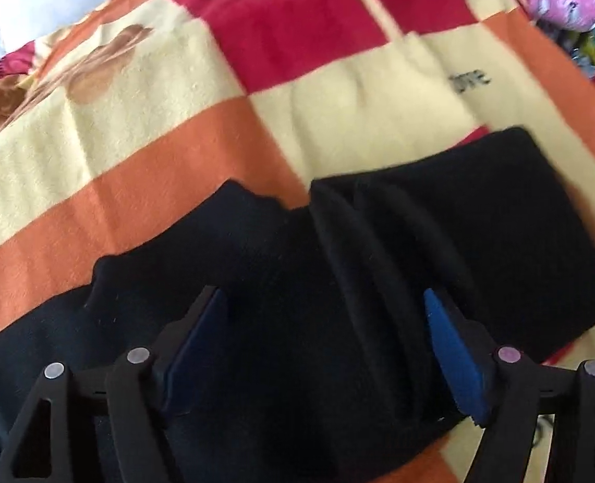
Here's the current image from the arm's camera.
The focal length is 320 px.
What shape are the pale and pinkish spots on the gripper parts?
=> They are small and round, like dots.
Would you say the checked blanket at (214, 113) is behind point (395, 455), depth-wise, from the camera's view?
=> Yes
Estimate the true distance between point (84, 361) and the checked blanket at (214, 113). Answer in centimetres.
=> Approx. 15.5 centimetres
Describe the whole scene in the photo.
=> A dark piece of fabric lies loosely folded and wrinkled on a patterned bed cover with orange, red and cream patches. Dark gripper fingers with blue parts reach in from the bottom of the view. Small bits of other colourful things show at the top right corner.
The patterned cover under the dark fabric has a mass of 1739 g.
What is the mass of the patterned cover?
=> 1739 g
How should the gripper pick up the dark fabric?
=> Pinch a raised fold gently, then lift slowly.
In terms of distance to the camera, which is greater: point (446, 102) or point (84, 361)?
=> Point (446, 102)
